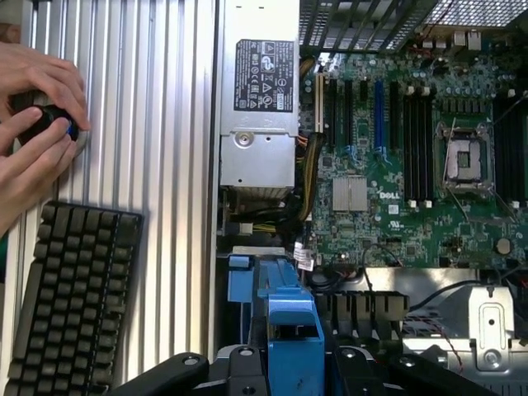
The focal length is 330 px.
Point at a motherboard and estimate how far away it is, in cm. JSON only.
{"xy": [422, 176], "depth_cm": 41.7}
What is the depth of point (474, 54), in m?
0.423
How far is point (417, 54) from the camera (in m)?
0.428
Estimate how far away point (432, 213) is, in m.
0.418
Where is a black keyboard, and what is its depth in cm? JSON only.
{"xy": [74, 304], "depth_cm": 38.4}
